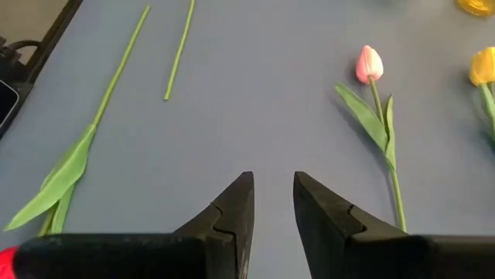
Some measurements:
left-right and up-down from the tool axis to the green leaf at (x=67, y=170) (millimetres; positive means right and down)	[-165, 41]
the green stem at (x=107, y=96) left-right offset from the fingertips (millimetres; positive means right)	-161
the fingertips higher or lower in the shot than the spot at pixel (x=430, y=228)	higher
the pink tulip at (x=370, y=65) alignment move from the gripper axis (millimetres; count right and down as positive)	[127, -36]
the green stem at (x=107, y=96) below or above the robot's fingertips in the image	above
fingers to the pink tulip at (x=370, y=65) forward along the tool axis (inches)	8
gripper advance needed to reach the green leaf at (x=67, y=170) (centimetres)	9
